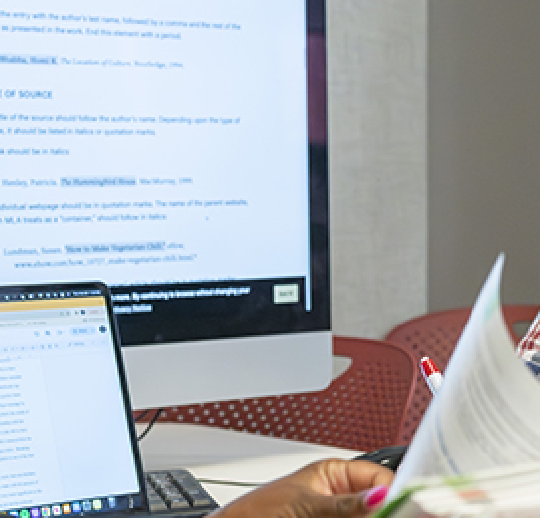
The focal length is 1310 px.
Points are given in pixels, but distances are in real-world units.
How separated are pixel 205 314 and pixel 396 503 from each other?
36.6 inches

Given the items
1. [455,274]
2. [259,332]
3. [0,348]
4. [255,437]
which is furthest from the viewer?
[455,274]

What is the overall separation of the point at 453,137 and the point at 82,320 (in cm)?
210

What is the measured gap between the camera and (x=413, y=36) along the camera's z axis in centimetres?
293

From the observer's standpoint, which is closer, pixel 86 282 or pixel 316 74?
pixel 86 282

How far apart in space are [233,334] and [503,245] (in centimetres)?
196

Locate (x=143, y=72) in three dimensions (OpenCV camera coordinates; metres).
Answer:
(-0.14, -0.21, 1.48)

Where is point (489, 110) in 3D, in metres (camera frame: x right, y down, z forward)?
(0.56, -0.38, 3.33)

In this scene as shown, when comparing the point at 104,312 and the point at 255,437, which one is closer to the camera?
the point at 104,312

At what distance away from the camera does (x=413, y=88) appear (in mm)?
2945

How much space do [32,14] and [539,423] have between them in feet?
2.98

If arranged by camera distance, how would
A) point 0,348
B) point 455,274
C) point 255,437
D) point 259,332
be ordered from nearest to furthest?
1. point 0,348
2. point 259,332
3. point 255,437
4. point 455,274

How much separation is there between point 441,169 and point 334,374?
2.97 ft

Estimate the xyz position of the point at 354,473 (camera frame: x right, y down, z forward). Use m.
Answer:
(0.06, 0.16, 0.95)

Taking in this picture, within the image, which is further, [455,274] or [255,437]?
[455,274]

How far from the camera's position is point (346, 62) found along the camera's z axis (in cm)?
285

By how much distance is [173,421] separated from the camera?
2.36 m

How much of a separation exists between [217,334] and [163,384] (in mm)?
85

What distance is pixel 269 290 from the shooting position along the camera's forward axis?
1550mm

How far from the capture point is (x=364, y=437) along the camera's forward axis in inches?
84.2

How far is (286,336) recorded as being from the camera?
5.13 ft

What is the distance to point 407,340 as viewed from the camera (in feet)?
8.51

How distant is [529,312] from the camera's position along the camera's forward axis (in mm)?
2778
